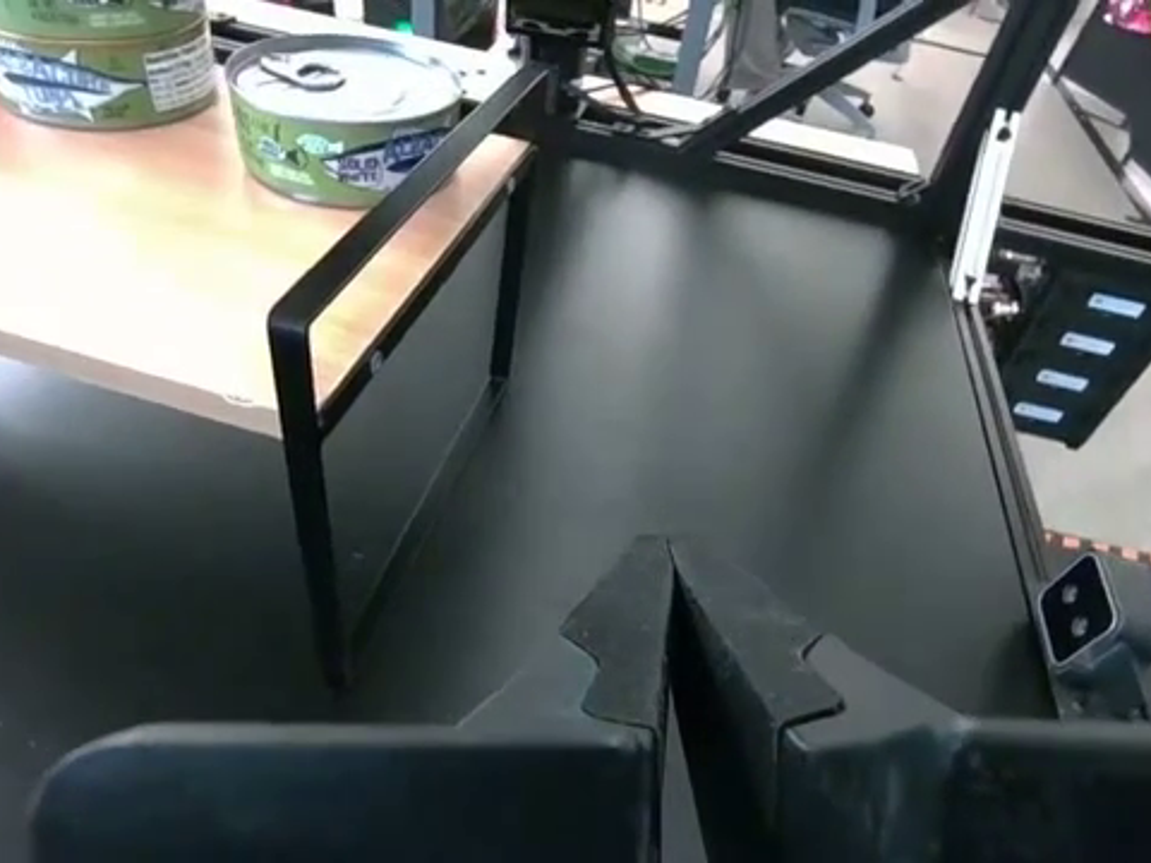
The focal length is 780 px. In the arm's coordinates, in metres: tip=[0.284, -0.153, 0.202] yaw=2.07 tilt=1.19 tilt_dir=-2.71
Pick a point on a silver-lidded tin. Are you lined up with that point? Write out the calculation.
Silver-lidded tin: at (348, 109)
Going straight down, the gripper lands: below the image
Gap right in the image ≈ -0.097 m
Gap up in the image ≈ 0.210 m
Image right, in the arm's axes = (cos(yaw), sin(yaw)) = (cos(2.07), sin(2.07)) = (-0.479, 0.878)
Image up, in the arm's axes = (-sin(yaw), cos(yaw)) = (-0.878, -0.479)
Move = gap right × image right + gap up × image up = -0.097 × (-0.479, 0.878) + 0.210 × (-0.878, -0.479) = (-0.138, -0.186) m
New position = tip + move = (0.284, -0.153) + (-0.138, -0.186) = (0.146, -0.339) m
Distance to move = √((-0.138)² + (-0.186)²) = 0.232 m
Lined up (within 0.02 m)? 0.232 ≥ 0.02, so no
